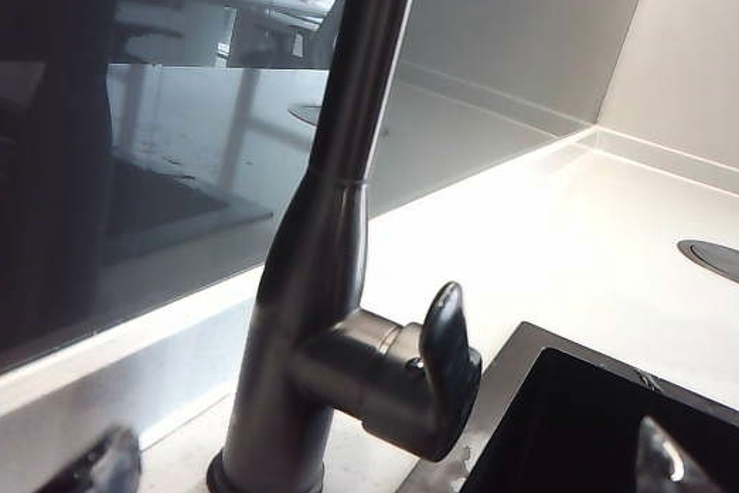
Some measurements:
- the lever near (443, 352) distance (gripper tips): 8 centimetres
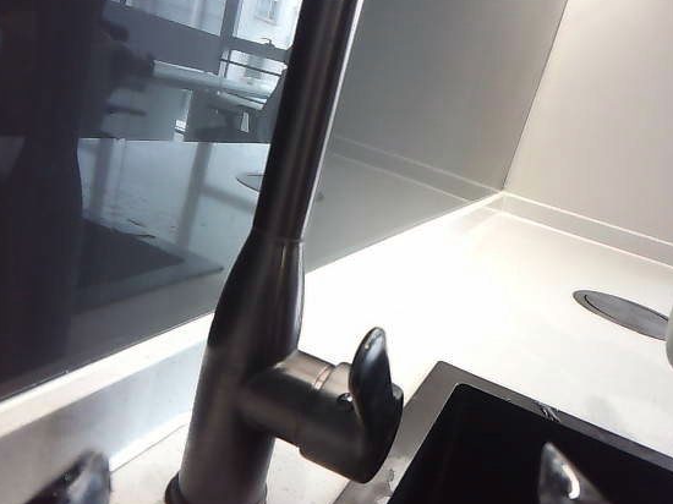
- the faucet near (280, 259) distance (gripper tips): 15 centimetres
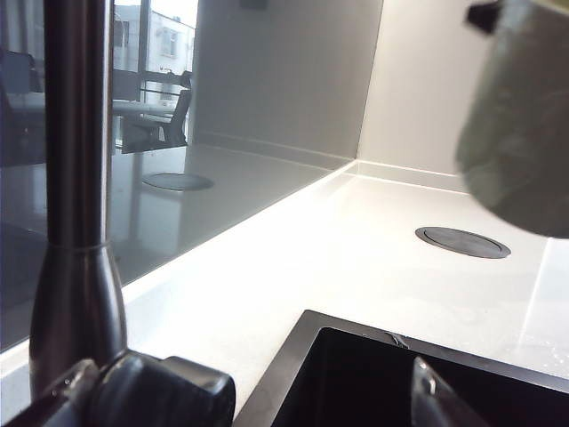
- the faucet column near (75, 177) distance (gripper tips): 11 centimetres
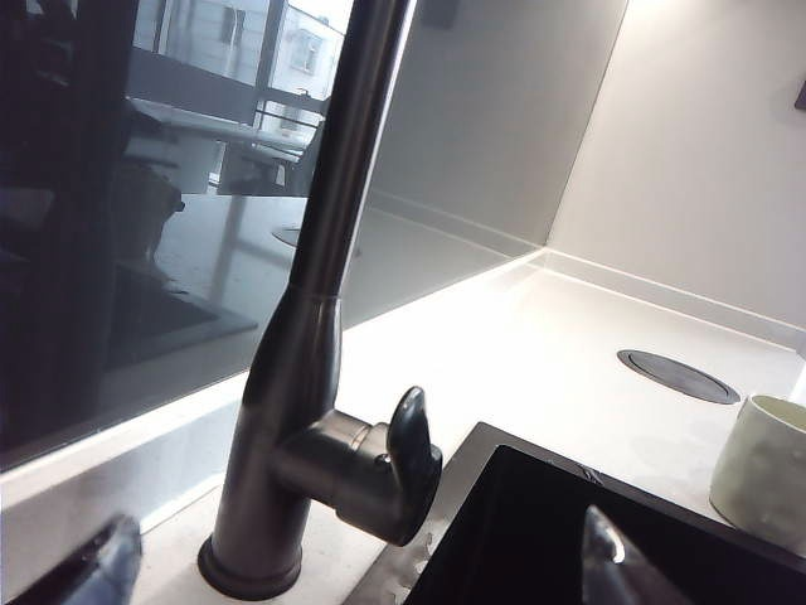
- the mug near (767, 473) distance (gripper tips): 44 centimetres
